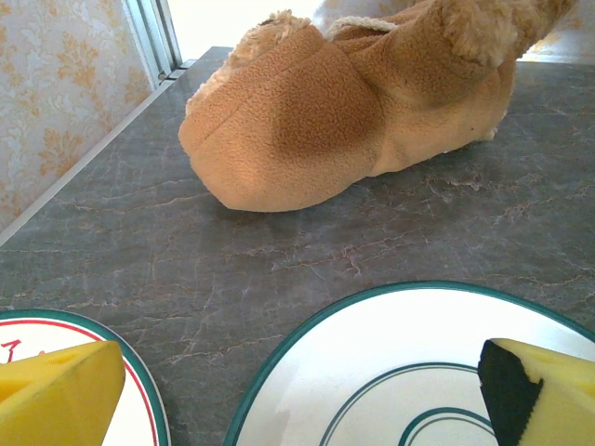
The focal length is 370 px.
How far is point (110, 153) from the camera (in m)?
0.304
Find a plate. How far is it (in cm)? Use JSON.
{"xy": [376, 371], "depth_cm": 16.0}
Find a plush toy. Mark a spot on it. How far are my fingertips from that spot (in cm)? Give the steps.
Where the fingertips would meet: pixel (297, 359), depth: about 9.4 cm
Plush toy: pixel (307, 111), depth: about 18.4 cm
Ahead = object depth - fingertip depth = 18.4 - 9.4 = 9.0 cm
Right of the fingertips: about 0.6 cm
Down from the fingertips: about -9.1 cm
Total distance = sqrt(ahead^2 + right^2 + down^2) = sqrt(9.0^2 + 0.6^2 + (-9.1)^2) = 12.8 cm
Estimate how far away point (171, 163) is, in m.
0.290
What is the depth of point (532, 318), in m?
0.163
